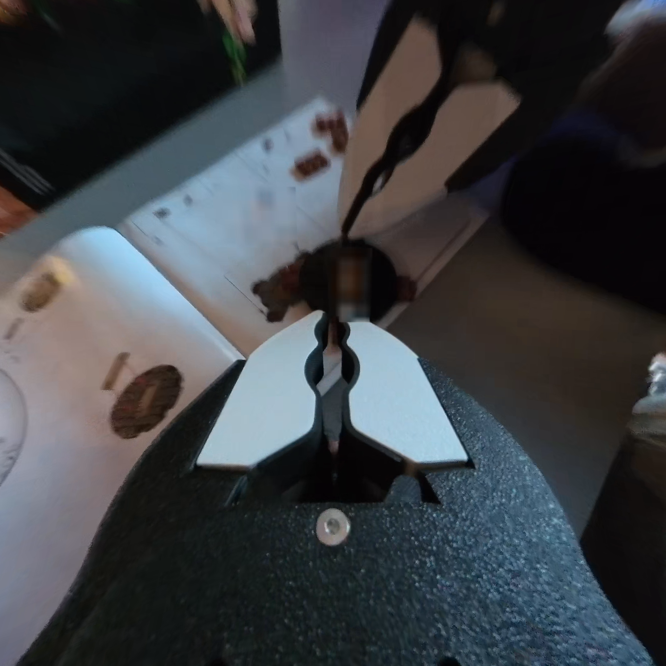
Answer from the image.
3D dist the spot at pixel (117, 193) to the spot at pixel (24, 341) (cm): 11.3
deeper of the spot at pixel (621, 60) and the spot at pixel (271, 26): spot at pixel (271, 26)
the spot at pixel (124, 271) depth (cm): 17.1
